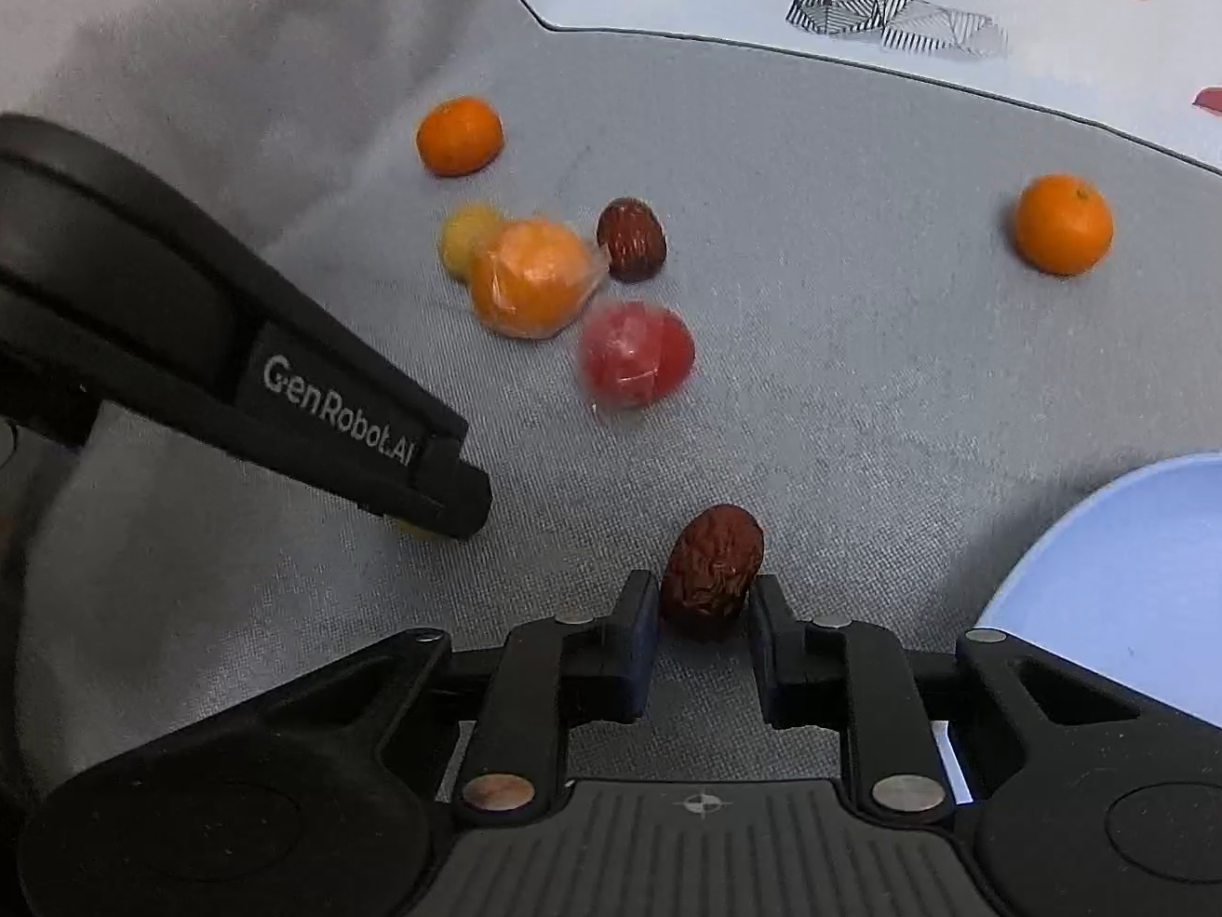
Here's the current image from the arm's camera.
### To reach the orange at x=1065, y=225 starting at the red fruit at x=636, y=352, which would be the wrong way to move in the image, left or right?
Left

### If a robot used the orange at x=1065, y=225's position as its estimate of where the small yellow fruit at x=470, y=225 is, which way would that estimate be off in the image, right or left?
Right

